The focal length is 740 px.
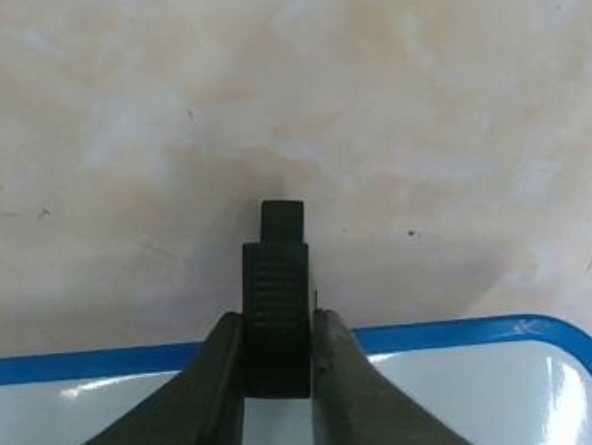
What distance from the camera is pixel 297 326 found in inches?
5.54

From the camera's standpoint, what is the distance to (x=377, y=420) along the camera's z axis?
0.306ft

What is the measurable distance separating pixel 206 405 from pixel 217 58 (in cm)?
6.9

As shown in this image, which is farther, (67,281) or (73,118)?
(67,281)

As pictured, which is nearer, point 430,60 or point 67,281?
point 430,60

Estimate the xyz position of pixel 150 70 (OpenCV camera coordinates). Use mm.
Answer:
(-28, -29, 139)

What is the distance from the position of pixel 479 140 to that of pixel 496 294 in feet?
0.163

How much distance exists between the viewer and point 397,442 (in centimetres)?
8.5

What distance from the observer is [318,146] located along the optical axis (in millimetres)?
155

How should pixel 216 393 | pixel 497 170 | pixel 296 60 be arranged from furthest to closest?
1. pixel 497 170
2. pixel 296 60
3. pixel 216 393

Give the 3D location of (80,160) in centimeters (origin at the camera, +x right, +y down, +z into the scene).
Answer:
(-4.5, -1.3, 15.1)

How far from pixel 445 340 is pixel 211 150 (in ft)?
0.211

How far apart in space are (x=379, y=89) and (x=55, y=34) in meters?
0.063

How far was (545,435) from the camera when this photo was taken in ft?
0.515

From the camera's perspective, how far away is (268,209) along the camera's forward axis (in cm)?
15.2

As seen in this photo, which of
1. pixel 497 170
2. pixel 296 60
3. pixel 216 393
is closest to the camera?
pixel 216 393

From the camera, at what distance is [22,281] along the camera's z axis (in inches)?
6.71

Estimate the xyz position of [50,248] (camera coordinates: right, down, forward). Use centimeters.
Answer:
(-5.6, 0.6, 16.5)

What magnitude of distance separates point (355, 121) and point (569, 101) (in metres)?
0.045

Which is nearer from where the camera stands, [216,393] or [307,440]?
[216,393]

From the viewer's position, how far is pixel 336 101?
5.83 inches

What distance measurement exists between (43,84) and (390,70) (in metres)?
0.067

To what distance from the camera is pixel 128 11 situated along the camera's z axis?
13.2 centimetres
